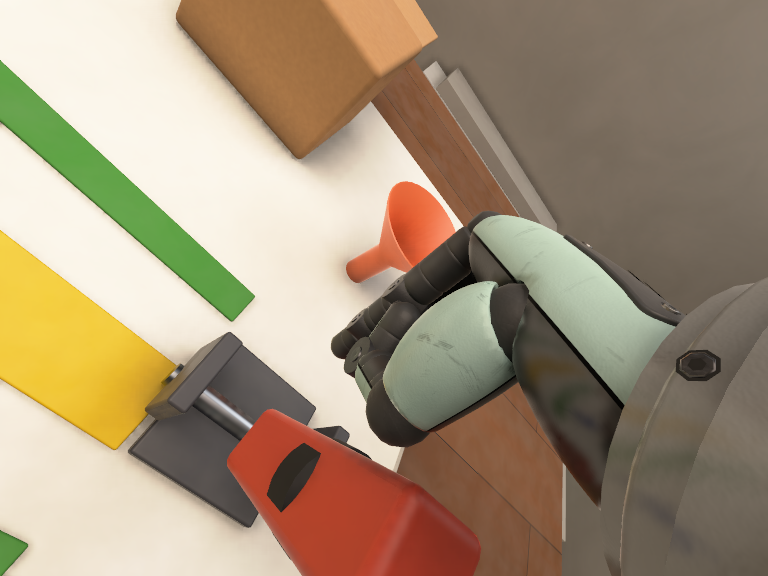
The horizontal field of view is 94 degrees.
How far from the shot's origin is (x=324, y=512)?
0.10 m

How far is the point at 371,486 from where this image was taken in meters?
0.10

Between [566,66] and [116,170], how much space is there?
66.54 inches

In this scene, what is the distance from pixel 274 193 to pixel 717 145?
1844 mm

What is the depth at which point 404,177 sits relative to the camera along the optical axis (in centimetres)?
51.9

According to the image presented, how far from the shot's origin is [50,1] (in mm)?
258

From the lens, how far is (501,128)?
1660 millimetres

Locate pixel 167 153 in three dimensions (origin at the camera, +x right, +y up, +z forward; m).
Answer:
(-0.169, 0.105, 0.282)

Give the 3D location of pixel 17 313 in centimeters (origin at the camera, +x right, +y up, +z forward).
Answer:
(-19.5, -1.4, 19.2)

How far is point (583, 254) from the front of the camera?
0.259ft

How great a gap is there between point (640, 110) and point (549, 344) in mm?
1840

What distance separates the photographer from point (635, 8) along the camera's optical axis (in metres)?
1.26

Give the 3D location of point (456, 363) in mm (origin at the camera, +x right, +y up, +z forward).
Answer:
(16, -16, 77)

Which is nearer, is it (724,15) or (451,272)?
(451,272)

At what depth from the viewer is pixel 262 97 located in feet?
1.12

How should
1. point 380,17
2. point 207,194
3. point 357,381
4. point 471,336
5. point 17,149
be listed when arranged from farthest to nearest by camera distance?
point 380,17
point 207,194
point 17,149
point 357,381
point 471,336

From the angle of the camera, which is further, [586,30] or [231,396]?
[586,30]

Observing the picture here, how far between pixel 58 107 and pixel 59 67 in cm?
3.3

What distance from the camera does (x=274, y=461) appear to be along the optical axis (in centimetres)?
14.4

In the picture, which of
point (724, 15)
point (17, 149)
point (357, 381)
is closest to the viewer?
point (357, 381)

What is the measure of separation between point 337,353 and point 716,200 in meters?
2.04

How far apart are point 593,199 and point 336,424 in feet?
6.00

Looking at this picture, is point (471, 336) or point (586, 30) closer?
point (471, 336)
